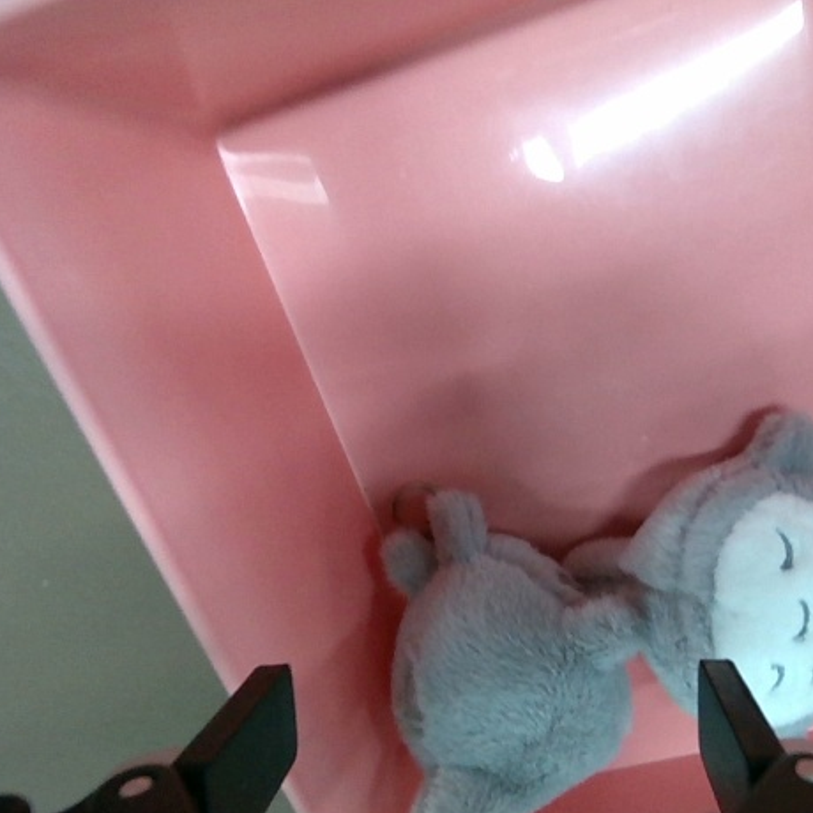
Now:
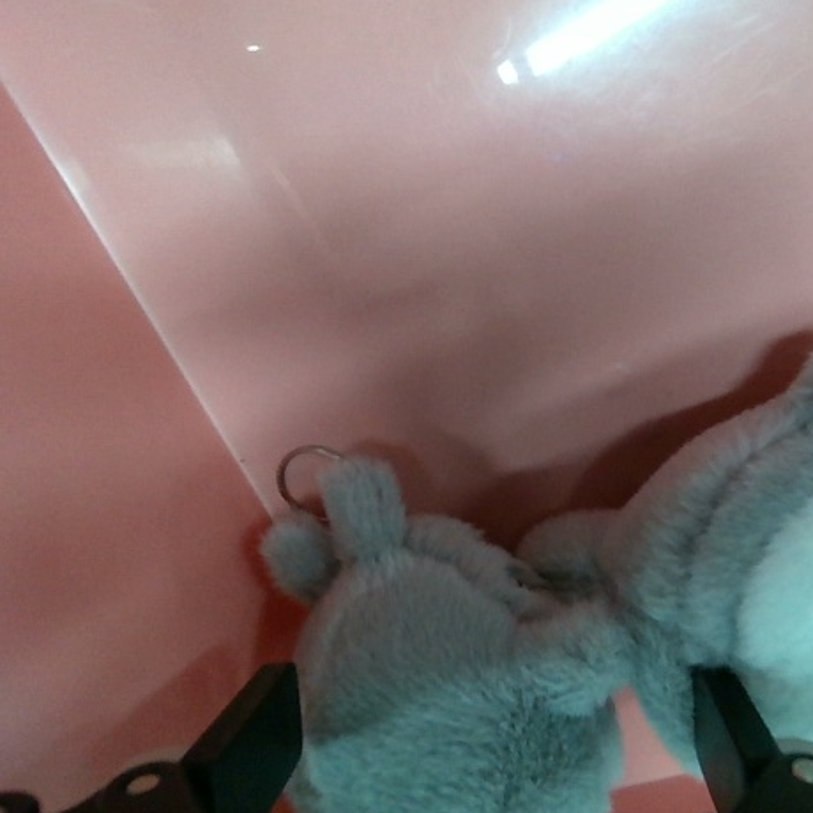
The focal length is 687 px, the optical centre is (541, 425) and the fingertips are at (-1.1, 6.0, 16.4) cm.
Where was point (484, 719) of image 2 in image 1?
[540, 666]
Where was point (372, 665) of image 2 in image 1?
[464, 627]
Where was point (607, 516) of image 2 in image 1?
[626, 540]
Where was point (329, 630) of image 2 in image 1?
[434, 605]
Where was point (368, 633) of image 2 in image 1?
[462, 606]
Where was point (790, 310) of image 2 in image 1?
[754, 388]
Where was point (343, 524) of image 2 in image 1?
[445, 533]
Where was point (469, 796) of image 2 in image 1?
[527, 720]
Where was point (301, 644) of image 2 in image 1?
[407, 619]
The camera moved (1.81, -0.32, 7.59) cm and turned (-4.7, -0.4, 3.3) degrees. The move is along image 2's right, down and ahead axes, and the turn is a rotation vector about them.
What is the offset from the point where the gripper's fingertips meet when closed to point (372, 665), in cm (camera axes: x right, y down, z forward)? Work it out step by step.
Match in image 1: (464, 627)
Lens distortion: small
Without the rotation = (464, 627) rotated by (4.7, 0.4, -3.3) degrees = (480, 571)
Parallax in x = 480 − 372 = 108 px
Pixels from centre = 480 − 541 = -61 px
Depth = (focal length × move right − pixels from centre × move ahead) / parallax = (687 × 1.81 − (-61) × 7.59) / 108 = (1243.47 − (-462.99)) / 108 = 1706.46 / 108 = 15.8 cm
Right of the camera = (x − centre x) × depth / focal length = (372 − 541) × 15.8 / 687 = -3.9 cm
Down from the camera = (y − centre y) × depth / focal length = (665 − 425) × 15.8 / 687 = 5.5 cm
Offset = (right, down, depth) − fingertips = (-3.9, 5.5, 15.8) − (-1.1, 6.0, 16.4) = (-2.8, -0.5, -0.6) cm
Would the fingertips close on that exact spot? maybe
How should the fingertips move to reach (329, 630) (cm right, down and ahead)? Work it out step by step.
Match in image 1: (434, 605)
Lens distortion: small
Without the rotation = (434, 605) rotated by (4.7, 0.4, -3.3) degrees = (450, 551)
Parallax in x = 450 − 329 = 121 px
Pixels from centre = 450 − 541 = -91 px
Depth = (focal length × move right − pixels from centre × move ahead) / parallax = (687 × 1.81 − (-91) × 7.59) / 121 = (1243.47 − (-690.69)) / 121 = 1934.16 / 121 = 16.0 cm
Right of the camera = (x − centre x) × depth / focal length = (329 − 541) × 16.0 / 687 = -4.9 cm
Down from the camera = (y − centre y) × depth / focal length = (630 − 425) × 16.0 / 687 = 4.8 cm
Offset = (right, down, depth) − fingertips = (-4.9, 4.8, 16.0) − (-1.1, 6.0, 16.4) = (-3.8, -1.2, -0.4) cm
Would the fingertips close on that exact spot? maybe
